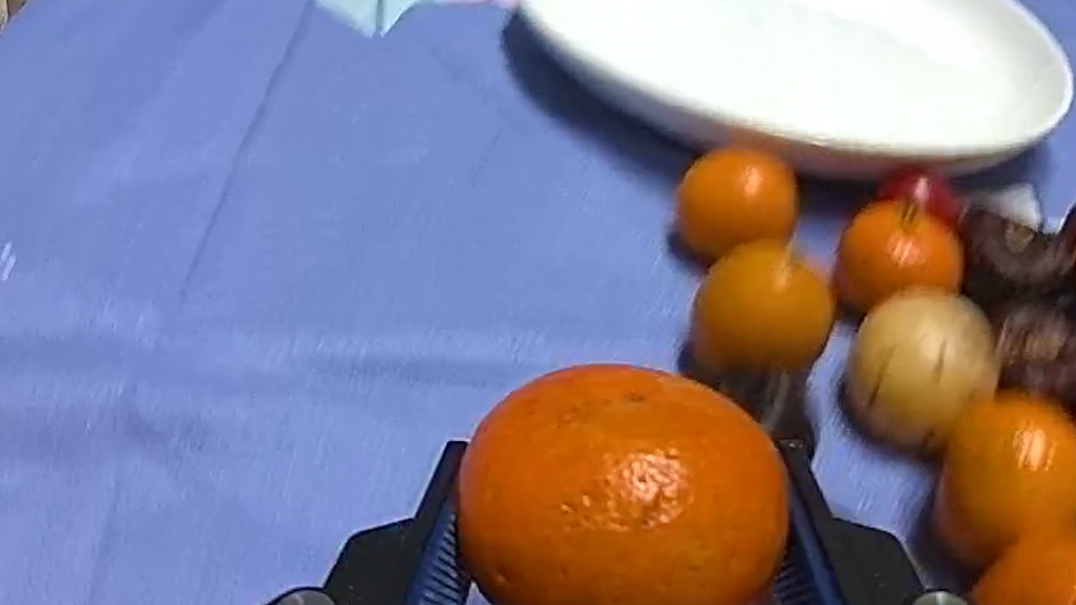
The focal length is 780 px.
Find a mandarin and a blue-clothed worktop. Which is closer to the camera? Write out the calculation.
Mandarin: at (625, 514), depth ≈ 8.9 cm
Blue-clothed worktop: at (187, 221), depth ≈ 23.5 cm
Depths: 8.9 < 23.5
Closer to the camera: mandarin
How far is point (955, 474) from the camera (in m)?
0.162
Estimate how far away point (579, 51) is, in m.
0.269
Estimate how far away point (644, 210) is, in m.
0.259
